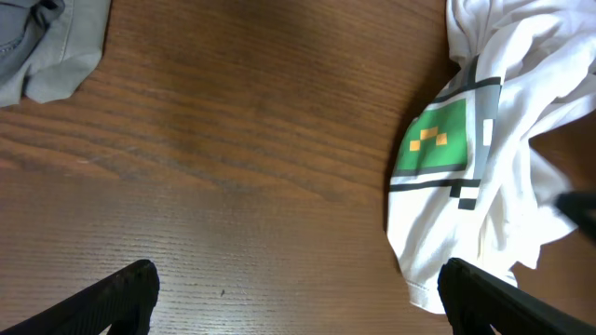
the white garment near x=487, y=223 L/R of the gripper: Right.
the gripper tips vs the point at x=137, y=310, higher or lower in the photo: Higher.
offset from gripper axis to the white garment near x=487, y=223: Right by 0.151 metres, then down by 0.075 metres.
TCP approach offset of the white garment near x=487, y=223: 0.127 metres.
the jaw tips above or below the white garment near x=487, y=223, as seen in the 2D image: Below.
